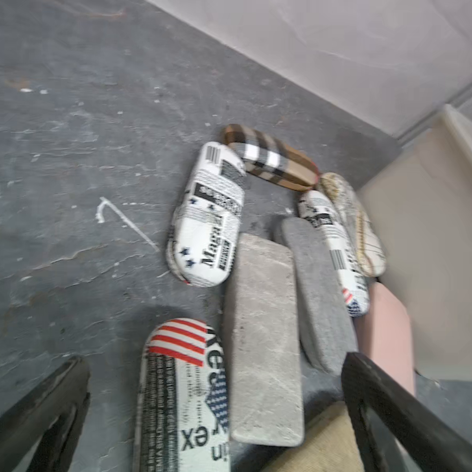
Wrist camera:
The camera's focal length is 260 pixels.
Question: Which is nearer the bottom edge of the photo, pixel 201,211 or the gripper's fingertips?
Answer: the gripper's fingertips

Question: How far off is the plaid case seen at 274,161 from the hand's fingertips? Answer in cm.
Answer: 28.8 cm

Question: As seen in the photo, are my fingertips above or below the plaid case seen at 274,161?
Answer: below

